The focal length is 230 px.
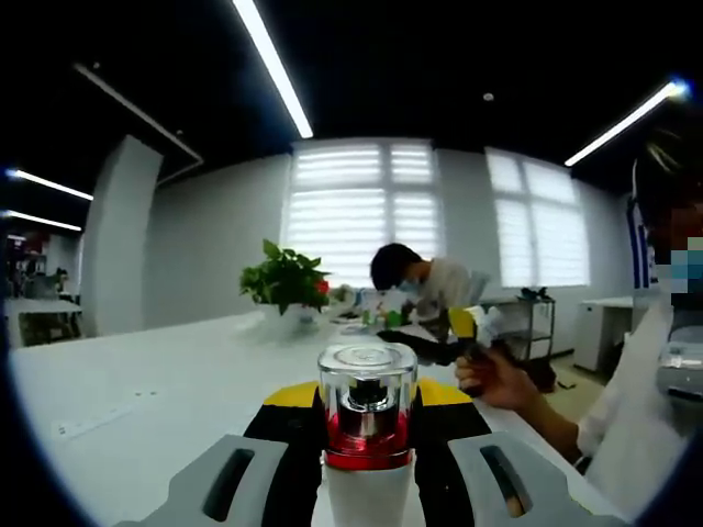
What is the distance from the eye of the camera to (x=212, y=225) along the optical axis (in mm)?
2398

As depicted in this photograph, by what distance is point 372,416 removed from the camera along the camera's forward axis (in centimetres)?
7.6

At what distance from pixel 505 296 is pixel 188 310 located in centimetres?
378.1

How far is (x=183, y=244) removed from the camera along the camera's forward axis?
2.384 metres

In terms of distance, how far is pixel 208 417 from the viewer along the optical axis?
0.769 ft

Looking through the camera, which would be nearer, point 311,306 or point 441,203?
point 311,306

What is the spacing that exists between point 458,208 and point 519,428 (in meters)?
2.479

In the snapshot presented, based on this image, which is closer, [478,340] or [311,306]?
[478,340]

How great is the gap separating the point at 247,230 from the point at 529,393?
8.988 feet

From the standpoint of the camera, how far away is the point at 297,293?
0.831 m

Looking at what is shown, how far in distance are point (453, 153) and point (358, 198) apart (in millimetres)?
1303

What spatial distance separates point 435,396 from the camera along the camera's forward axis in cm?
8.6

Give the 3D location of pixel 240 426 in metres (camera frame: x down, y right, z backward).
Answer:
(0.201, -0.167, -0.235)

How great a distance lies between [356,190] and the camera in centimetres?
242.6

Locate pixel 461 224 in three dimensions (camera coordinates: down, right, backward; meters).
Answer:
(-0.575, 1.064, -2.314)

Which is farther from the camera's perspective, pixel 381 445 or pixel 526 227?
pixel 526 227

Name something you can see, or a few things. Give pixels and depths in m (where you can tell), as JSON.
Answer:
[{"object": "small cart", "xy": [533, 320], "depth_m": 2.116}, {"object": "bottle", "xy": [367, 423], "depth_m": 0.075}, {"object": "potted green plant", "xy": [286, 283], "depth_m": 0.820}, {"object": "seated person", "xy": [424, 288], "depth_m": 1.124}, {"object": "white table", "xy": [165, 384]}]

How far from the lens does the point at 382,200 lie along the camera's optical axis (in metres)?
2.410
